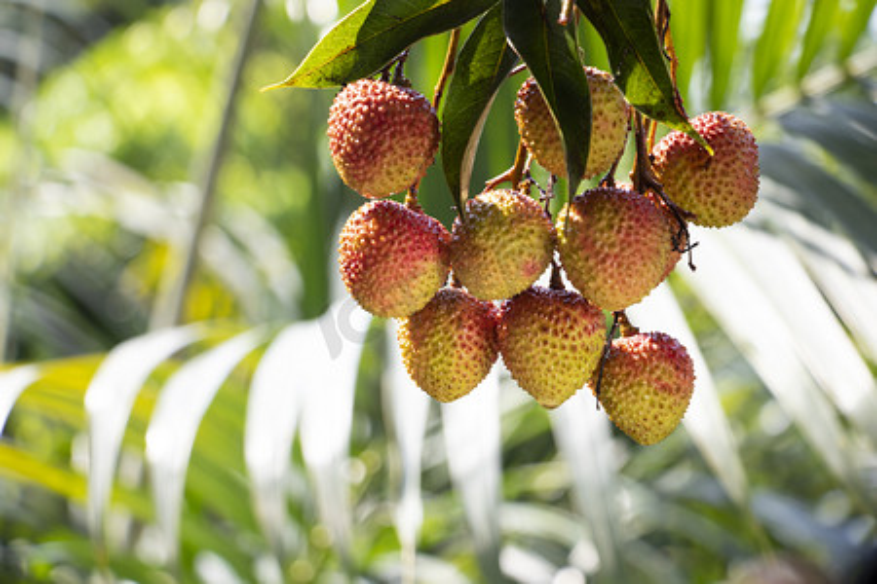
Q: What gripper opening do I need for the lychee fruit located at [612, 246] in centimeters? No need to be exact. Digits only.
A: 3
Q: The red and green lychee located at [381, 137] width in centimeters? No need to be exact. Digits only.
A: 3
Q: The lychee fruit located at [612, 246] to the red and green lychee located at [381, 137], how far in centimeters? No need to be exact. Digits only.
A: 7
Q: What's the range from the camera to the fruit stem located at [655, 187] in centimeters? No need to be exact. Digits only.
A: 41
